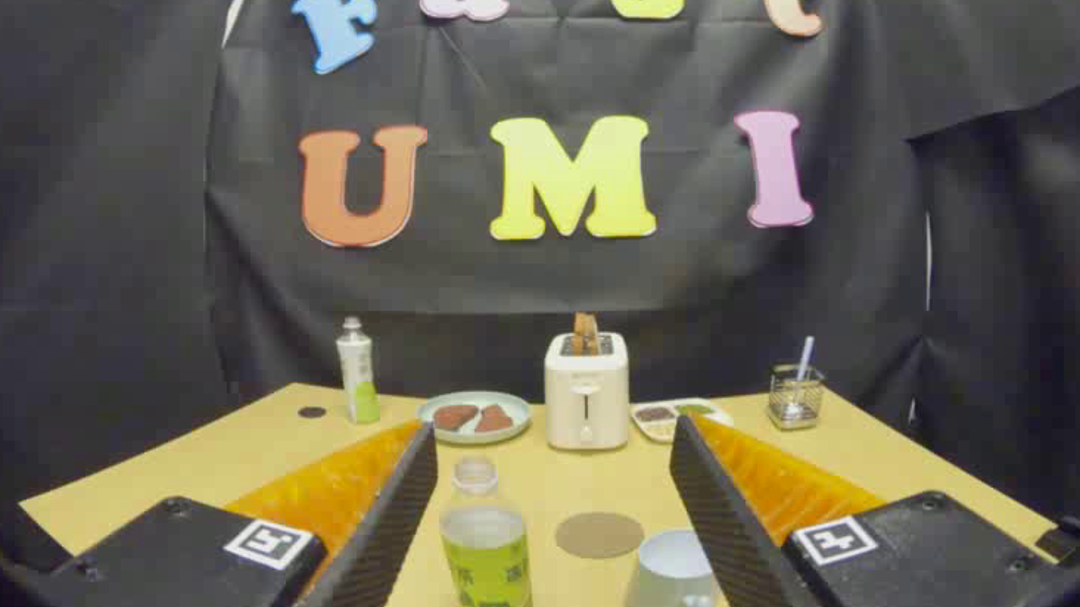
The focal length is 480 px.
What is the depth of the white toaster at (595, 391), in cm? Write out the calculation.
True span ≈ 12.4 cm
Opposite edges: (544, 391), (628, 391)
Span in pixels = 628 - 544 = 84 px
Distance from the camera = focal length · true span / span in pixels = 480 · 12.4 / 84 = 70.9 cm
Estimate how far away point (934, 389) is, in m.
0.831
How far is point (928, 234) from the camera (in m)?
0.931
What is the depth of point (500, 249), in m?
0.996
